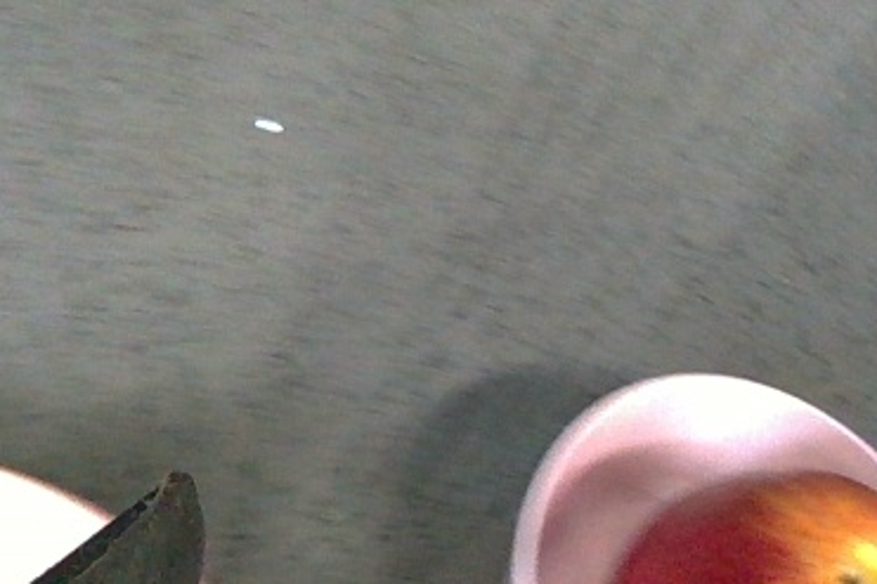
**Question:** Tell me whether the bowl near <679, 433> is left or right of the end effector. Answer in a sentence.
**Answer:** With the gripper as reference, the bowl near <679, 433> sits to the right.

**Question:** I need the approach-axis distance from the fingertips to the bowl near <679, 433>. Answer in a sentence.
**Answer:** Measured along the approach axis, the fingertips are short of the bowl near <679, 433> by 12.0 cm.

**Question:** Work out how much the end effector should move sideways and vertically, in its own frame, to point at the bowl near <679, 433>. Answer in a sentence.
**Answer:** The sideways and vertical offset from the gripper's axis to the bowl near <679, 433> is 4.2 cm to the right and 8.0 cm down.

